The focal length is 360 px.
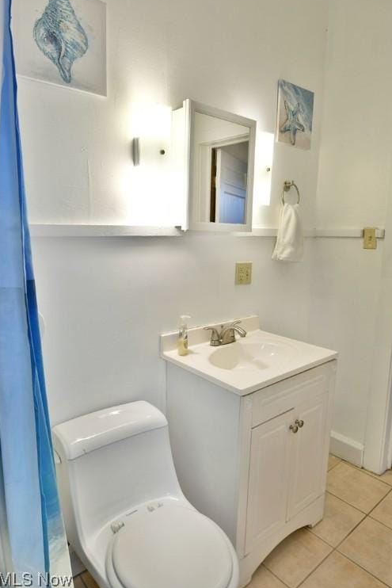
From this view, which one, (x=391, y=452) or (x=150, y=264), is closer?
(x=150, y=264)

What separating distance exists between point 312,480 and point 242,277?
0.96 m

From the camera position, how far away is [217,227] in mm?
1569

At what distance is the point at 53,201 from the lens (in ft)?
3.95

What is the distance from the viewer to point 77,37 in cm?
118

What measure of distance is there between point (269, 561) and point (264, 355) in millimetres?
828

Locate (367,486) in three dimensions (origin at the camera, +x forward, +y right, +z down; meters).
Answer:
(1.93, 0.91, 1.01)

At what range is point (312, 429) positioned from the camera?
5.01 feet

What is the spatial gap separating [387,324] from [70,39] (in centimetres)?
186

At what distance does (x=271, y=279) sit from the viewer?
6.50 ft

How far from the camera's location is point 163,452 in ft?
4.50

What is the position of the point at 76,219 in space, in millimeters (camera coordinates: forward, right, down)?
(1259, -413, -256)

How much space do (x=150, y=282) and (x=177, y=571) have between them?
951 mm

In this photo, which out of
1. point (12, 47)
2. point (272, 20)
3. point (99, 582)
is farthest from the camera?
point (272, 20)

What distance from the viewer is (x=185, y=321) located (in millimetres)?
1583

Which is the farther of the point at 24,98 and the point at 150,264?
the point at 150,264

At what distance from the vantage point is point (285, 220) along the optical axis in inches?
74.5

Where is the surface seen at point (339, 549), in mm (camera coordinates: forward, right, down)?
(1542, 604, 1076)

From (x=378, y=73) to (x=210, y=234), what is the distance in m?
1.23

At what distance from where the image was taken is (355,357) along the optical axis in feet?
6.78

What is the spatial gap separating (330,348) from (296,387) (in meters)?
0.88

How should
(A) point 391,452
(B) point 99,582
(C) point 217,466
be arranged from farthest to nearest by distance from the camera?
(A) point 391,452 → (C) point 217,466 → (B) point 99,582

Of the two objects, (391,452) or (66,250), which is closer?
(66,250)
